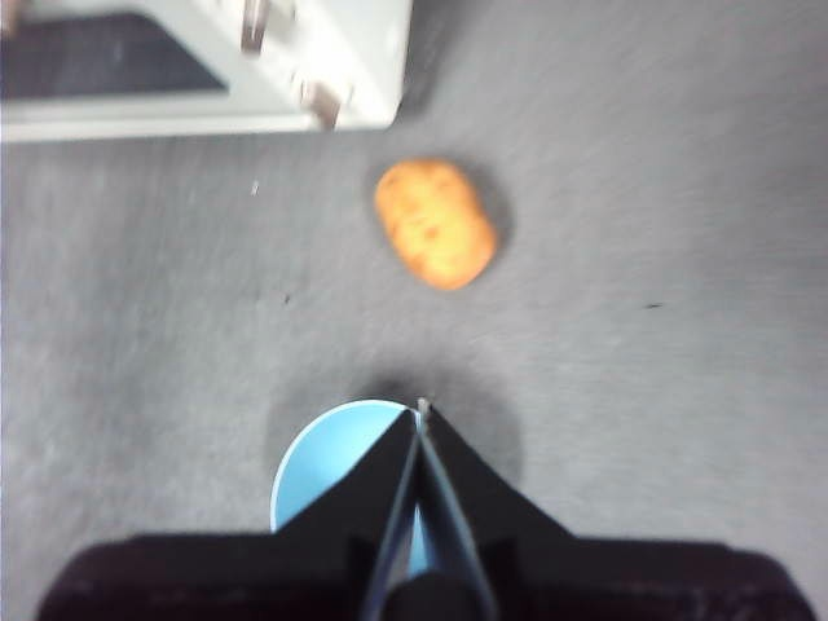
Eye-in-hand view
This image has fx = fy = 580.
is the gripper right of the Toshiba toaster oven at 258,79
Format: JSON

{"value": true}

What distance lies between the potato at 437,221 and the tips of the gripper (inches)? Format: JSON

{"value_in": 8.9}

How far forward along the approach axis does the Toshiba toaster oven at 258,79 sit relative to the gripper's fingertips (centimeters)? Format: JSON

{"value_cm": 27.3}

